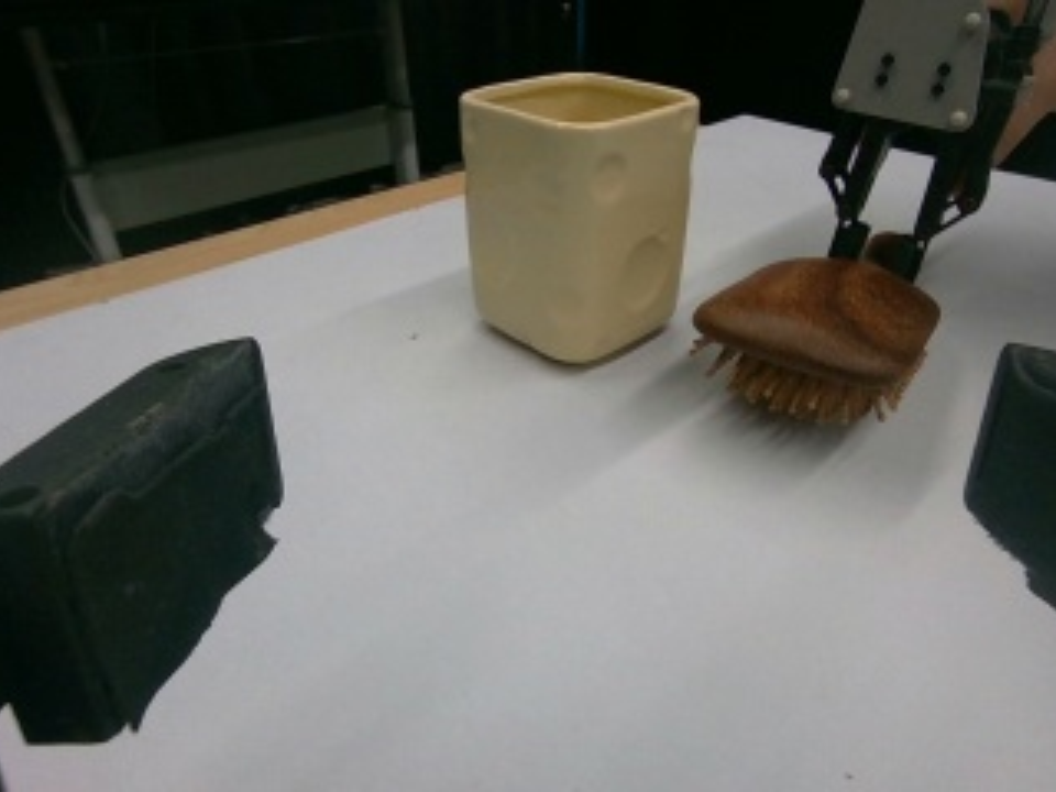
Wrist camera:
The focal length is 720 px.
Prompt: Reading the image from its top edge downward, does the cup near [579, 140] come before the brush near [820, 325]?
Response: yes

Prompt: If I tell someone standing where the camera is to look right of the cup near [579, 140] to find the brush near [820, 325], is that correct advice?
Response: yes

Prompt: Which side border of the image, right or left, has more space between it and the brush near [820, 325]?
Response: left

